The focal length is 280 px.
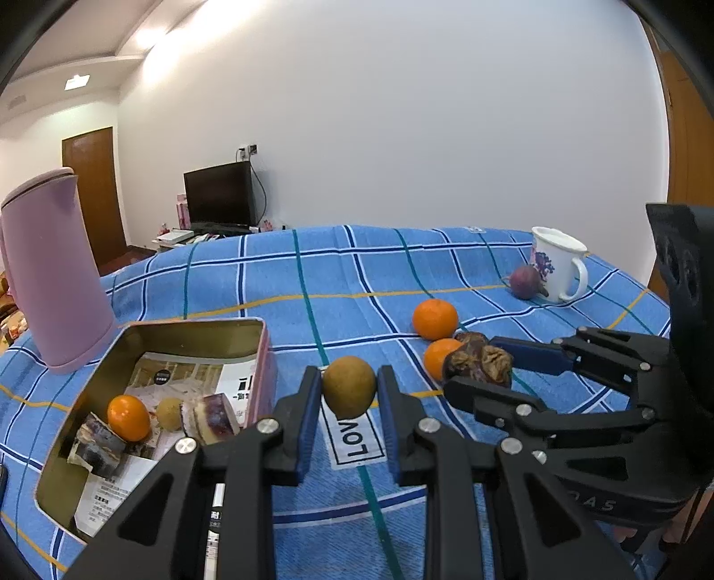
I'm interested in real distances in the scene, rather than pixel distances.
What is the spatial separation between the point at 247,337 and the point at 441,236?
32.2 centimetres

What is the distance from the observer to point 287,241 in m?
0.367

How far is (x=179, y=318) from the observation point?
0.289m

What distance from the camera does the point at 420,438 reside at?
0.240ft

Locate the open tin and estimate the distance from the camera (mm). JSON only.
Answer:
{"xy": [188, 330], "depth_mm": 211}

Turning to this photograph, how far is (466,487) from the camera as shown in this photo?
5.1 centimetres

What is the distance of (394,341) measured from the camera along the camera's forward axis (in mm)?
259

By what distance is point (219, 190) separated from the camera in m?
1.615

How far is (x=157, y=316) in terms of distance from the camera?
291 mm

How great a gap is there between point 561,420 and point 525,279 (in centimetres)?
30.7

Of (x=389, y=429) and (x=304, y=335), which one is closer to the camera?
(x=389, y=429)

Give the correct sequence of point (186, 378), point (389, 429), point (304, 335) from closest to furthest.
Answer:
point (389, 429) → point (186, 378) → point (304, 335)

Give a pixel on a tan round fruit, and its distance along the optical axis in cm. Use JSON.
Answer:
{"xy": [349, 386], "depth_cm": 11.3}

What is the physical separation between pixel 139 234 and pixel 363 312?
3.854 m

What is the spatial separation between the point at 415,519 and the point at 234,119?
2.120 meters

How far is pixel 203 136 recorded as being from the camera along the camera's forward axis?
1.628 meters

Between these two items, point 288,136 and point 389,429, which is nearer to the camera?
point 389,429

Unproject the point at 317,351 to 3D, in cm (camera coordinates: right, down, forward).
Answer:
(-2.9, 4.2, 24.6)

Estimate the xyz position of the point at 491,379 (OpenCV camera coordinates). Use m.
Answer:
(0.074, 0.039, 0.126)
